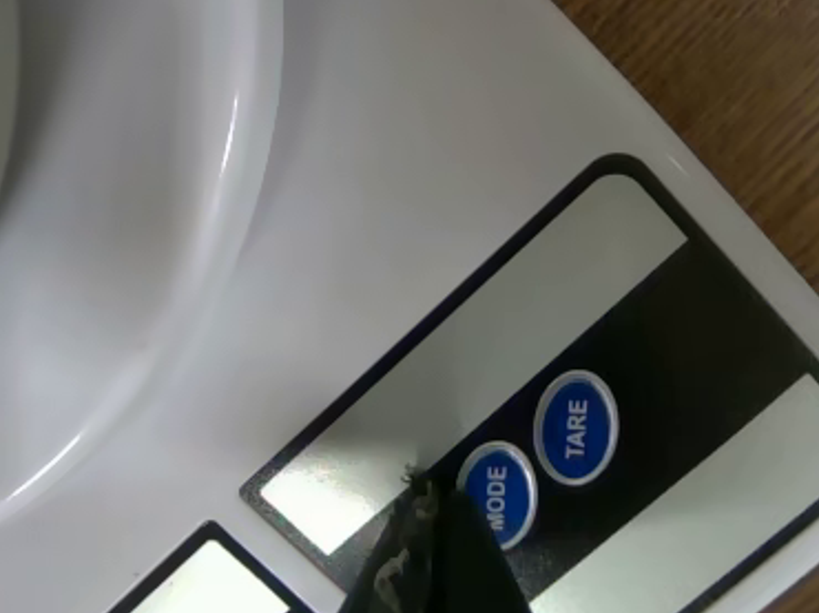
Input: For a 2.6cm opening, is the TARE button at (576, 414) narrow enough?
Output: Yes.
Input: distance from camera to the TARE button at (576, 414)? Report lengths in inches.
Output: 3.7in.
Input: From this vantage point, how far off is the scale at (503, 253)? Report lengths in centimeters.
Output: 9.2cm.
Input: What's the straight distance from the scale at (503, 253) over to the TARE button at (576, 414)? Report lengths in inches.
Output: 0.9in.
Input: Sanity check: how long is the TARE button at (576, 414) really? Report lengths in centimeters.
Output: 1.6cm.
